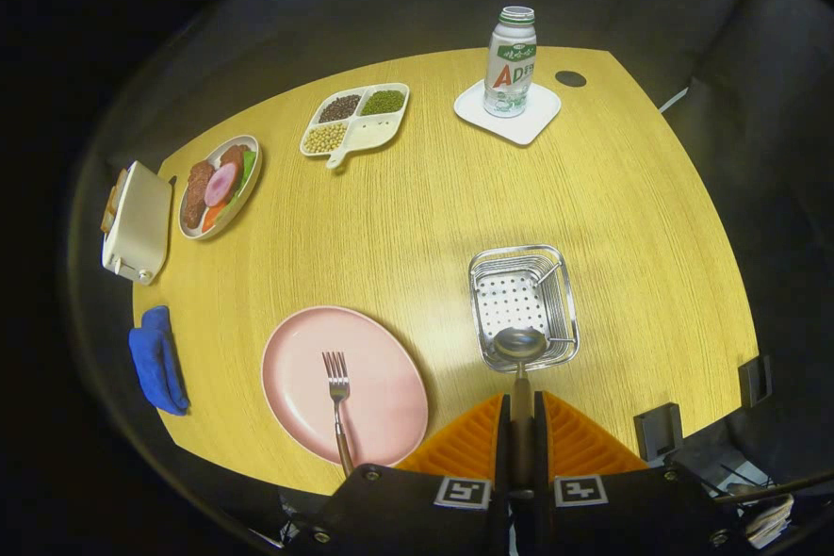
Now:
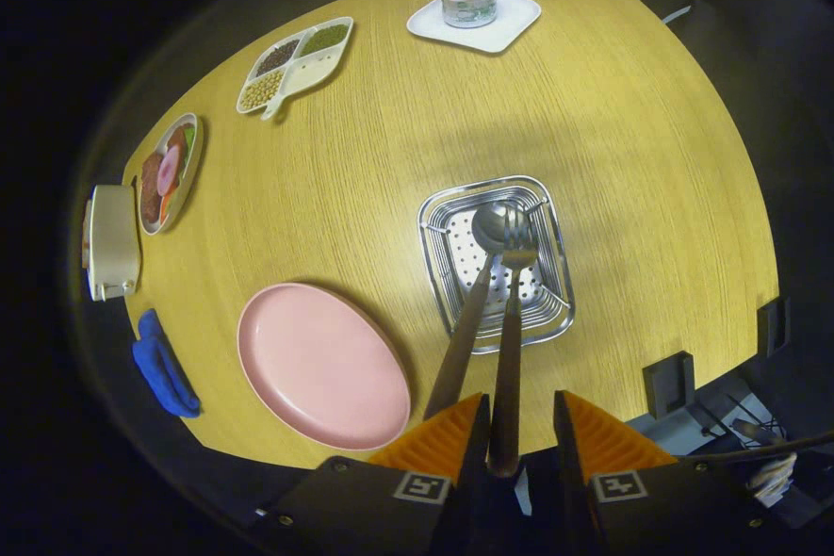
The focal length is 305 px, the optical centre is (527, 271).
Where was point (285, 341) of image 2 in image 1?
[310, 362]
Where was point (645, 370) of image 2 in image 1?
[637, 418]
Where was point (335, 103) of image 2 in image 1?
[390, 168]
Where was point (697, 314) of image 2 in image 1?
[682, 371]
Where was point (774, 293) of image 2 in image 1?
[753, 353]
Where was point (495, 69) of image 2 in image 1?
[522, 159]
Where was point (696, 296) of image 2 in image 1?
[680, 354]
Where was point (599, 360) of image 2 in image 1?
[595, 406]
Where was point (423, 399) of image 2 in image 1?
[438, 424]
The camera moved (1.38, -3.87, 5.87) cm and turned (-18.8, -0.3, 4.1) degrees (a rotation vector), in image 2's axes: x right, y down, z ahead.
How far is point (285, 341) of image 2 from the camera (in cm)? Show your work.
Same point in image 1: (310, 362)
Lens distortion: too large to triangulate
Estimated depth ≈ 22.5 cm
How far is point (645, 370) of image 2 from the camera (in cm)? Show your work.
Same point in image 1: (637, 418)
Lens distortion: too large to triangulate
Estimated depth ≈ 28.3 cm
